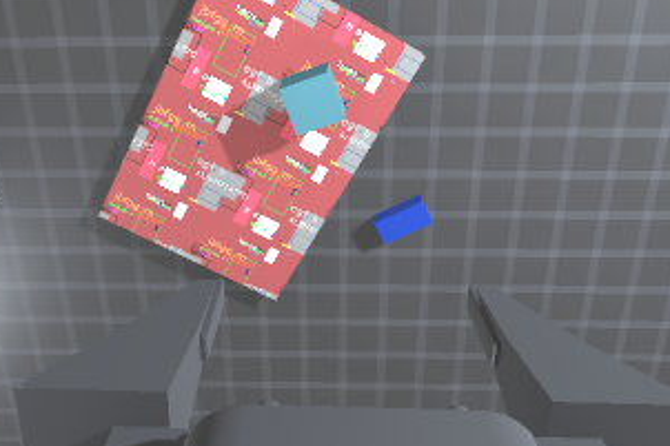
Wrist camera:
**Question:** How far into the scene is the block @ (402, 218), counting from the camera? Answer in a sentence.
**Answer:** Its depth is about 447 mm.

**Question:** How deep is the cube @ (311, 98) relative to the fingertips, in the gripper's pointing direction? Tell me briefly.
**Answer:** Close to 225 mm.

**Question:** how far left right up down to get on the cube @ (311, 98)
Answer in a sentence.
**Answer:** The move is 13 mm left and 4 mm up.

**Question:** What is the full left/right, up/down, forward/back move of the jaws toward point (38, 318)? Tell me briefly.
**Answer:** Looks like 242 mm left, 194 mm down and 282 mm forward.

